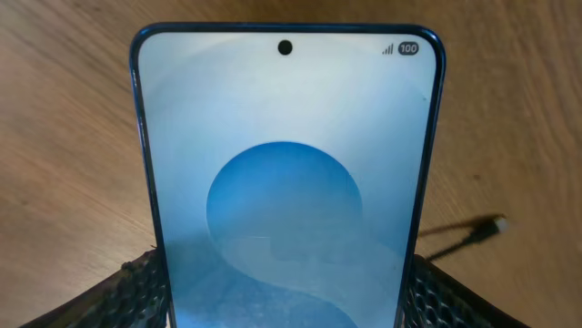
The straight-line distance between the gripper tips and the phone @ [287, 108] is 0.053 m.
